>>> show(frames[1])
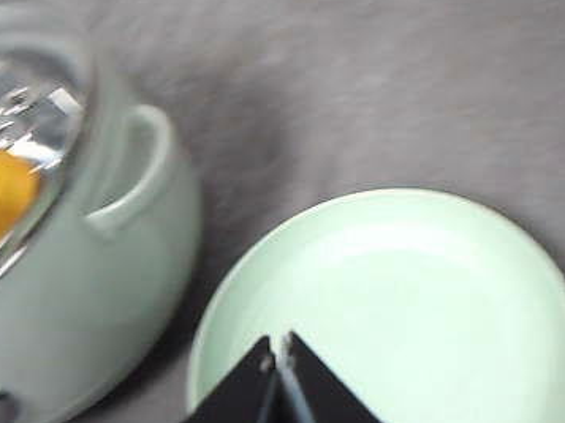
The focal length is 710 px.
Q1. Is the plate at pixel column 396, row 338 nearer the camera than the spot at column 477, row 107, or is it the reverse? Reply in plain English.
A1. The plate at pixel column 396, row 338, by the look of it.

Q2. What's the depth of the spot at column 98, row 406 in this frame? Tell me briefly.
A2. 43.6 cm.

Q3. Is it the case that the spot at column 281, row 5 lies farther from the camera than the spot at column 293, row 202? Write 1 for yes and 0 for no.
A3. 1

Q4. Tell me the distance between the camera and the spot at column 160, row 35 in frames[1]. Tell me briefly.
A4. About 61.6 cm.

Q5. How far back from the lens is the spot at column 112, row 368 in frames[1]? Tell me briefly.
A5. 39.6 cm.

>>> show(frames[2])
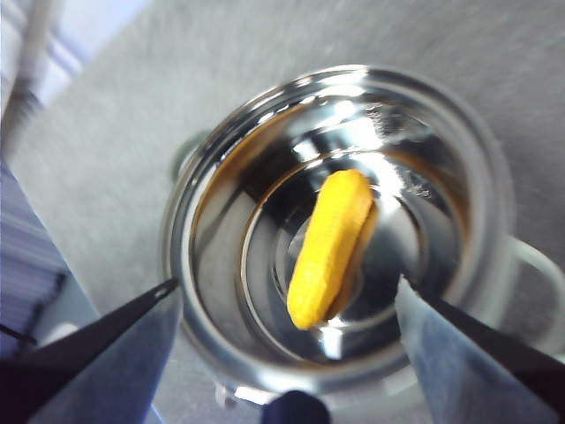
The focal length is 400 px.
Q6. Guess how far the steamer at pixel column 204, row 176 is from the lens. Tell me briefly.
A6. 32.6 cm.

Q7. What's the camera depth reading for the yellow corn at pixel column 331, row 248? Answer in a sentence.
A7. It's roughly 30.1 cm from the lens.

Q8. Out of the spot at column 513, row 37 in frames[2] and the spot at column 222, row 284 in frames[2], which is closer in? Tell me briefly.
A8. Going with the spot at column 222, row 284 in frames[2].

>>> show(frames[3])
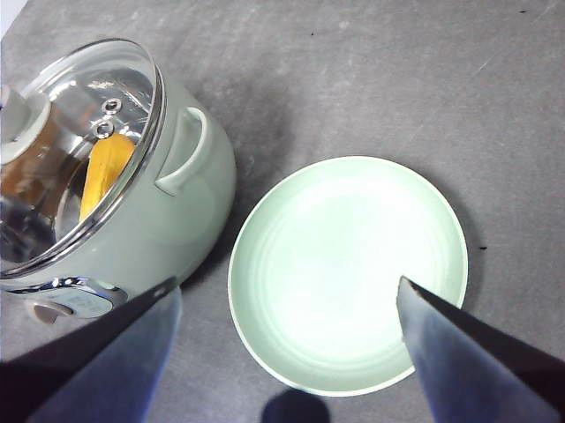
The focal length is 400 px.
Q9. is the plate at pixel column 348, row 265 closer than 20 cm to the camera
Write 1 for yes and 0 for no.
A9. 0

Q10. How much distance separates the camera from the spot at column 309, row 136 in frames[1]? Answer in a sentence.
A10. The depth is 49.2 cm.

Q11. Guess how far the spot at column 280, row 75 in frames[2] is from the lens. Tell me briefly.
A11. Approximately 54.2 cm.

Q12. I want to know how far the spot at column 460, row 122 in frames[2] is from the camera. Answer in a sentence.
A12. It's 25.6 cm away.

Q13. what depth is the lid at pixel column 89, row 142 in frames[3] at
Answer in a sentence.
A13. It's roughly 44.5 cm from the lens.

